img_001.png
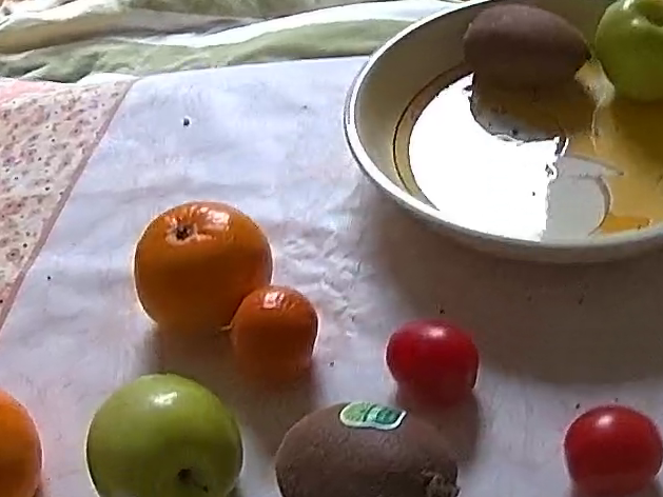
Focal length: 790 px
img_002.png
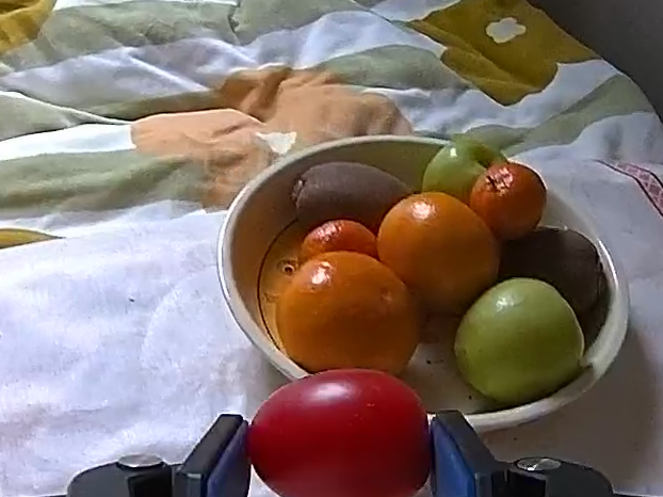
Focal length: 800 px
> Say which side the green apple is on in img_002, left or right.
right
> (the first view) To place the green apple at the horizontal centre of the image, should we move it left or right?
right
